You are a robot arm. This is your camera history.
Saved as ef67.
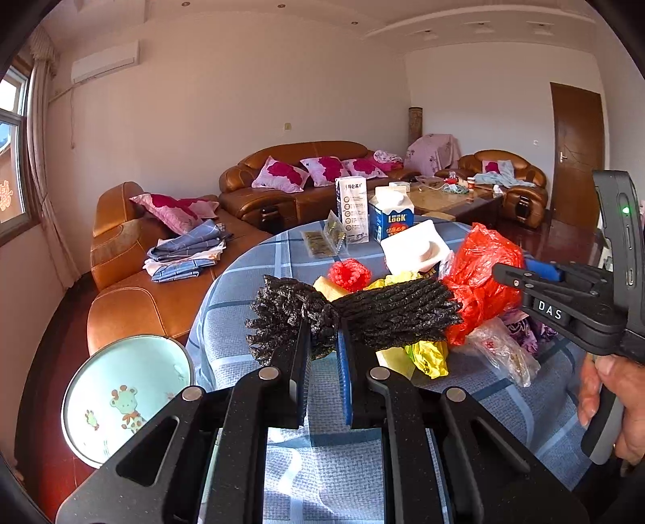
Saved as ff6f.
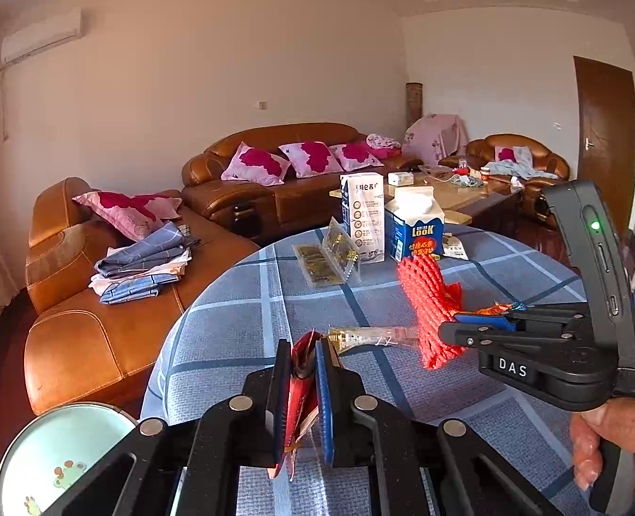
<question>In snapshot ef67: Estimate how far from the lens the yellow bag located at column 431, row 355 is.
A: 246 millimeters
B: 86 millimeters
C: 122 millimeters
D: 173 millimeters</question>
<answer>D</answer>
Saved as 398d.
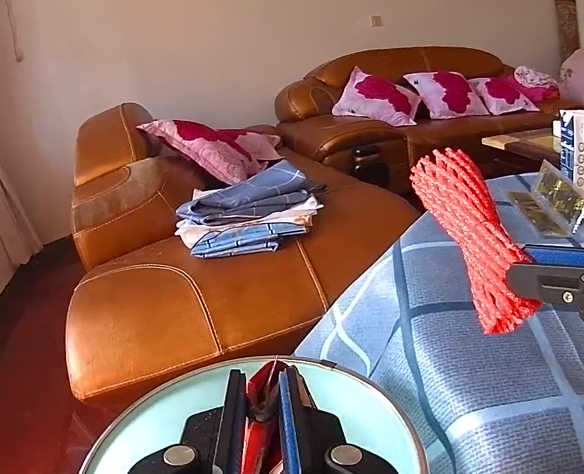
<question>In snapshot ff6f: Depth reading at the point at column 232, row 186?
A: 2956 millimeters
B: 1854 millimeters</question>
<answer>B</answer>
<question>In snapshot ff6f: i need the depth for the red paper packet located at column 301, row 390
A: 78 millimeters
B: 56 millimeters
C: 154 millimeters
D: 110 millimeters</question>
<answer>D</answer>
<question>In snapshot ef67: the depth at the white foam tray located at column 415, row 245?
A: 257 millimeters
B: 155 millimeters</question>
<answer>A</answer>
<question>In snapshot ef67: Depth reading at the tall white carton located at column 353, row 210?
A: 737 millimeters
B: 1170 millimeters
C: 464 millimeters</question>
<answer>C</answer>
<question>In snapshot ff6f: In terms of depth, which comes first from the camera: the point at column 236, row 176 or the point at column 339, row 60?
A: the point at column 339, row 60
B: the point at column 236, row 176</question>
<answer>B</answer>
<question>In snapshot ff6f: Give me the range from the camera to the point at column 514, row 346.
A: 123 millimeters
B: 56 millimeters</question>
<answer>A</answer>
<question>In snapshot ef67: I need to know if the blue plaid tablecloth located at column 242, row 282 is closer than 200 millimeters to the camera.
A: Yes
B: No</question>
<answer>B</answer>
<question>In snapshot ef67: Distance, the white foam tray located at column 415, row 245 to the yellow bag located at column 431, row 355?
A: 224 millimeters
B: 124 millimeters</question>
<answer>B</answer>
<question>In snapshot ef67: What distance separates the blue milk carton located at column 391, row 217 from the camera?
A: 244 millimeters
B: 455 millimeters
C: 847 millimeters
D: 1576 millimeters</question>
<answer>B</answer>
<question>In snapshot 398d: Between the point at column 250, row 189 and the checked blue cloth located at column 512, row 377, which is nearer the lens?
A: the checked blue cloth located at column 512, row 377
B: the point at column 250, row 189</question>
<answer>A</answer>
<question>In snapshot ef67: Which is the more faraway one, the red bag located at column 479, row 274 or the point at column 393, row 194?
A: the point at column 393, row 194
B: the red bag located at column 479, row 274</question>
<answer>A</answer>
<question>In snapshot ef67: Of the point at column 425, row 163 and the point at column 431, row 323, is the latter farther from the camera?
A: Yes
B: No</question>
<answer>B</answer>
